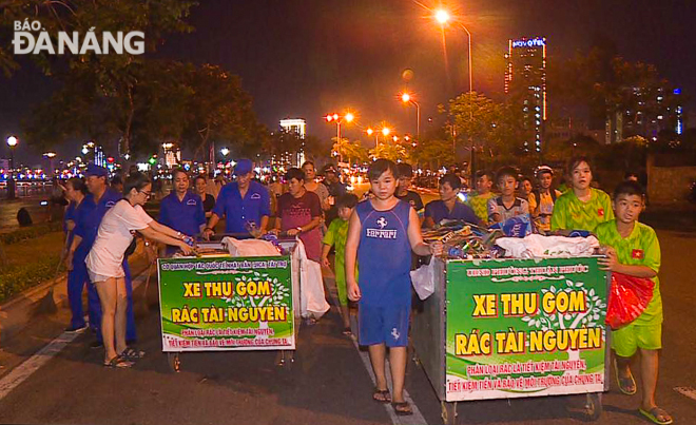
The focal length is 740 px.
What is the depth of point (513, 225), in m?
6.055
